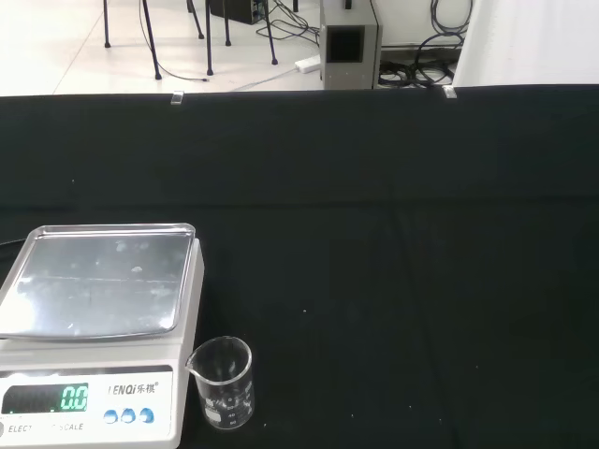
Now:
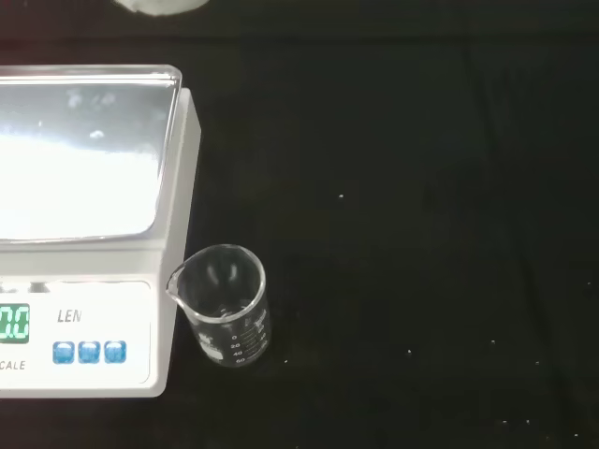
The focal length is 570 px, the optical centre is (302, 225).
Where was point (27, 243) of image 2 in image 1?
[90, 340]
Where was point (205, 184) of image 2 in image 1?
[207, 304]
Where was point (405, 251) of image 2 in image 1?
[350, 347]
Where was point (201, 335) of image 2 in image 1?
[207, 399]
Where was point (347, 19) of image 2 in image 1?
[309, 189]
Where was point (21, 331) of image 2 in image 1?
[79, 404]
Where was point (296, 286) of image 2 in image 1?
[272, 373]
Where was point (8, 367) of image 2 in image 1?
[71, 428]
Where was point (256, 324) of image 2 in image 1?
[245, 390]
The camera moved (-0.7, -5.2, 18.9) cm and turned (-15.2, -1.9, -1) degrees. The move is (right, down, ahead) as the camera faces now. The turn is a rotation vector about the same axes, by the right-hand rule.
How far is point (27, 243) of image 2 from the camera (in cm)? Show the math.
Match in image 1: (90, 340)
Lens distortion: small
Without the rotation = (90, 340) rotated by (15.2, 1.9, 1) degrees = (114, 183)
Parallax in x = 114 - 27 = 87 px
Pixels from centre = 114 - 302 = -188 px
Depth = (focal length * move right - pixels from centre * move ahead) / parallax = (570 * (-0.7) - (-188) * 18.9) / 87 = (-399 - (-3553.2)) / 87 = 3154.2 / 87 = 36.3 cm
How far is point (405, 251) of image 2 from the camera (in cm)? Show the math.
Match in image 1: (350, 347)
Lens distortion: small
Without the rotation = (350, 347) rotated by (15.2, 1.9, 1) degrees = (367, 195)
Parallax in y = 195 - 251 = -56 px
Pixels from centre = 195 - 225 = -30 px
Depth = (focal length * move down - pixels from centre * move ahead) / parallax = (570 * (-5.2) - (-30) * 18.9) / (-56) = (-2964 - (-567)) / (-56) = -2397 / (-56) = 42.8 cm
